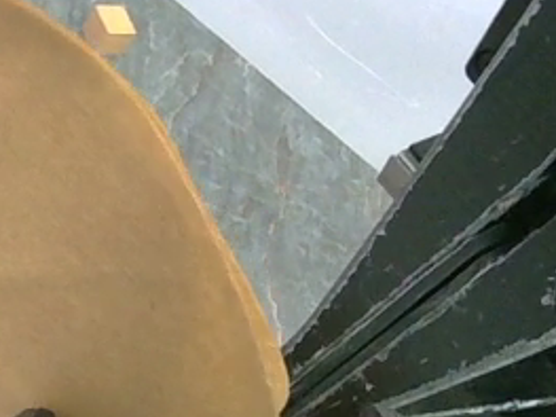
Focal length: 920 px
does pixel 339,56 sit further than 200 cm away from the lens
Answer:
no
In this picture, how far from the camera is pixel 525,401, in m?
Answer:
Roughly 0.171 m from the viewpoint.
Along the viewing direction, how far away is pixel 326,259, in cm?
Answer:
I'd estimate 70.2 cm.
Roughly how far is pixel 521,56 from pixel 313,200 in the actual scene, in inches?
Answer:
approx 23.2 in
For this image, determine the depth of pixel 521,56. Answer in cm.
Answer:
Approximately 14.4 cm.
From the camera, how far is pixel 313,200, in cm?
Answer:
It's about 73.2 cm away.
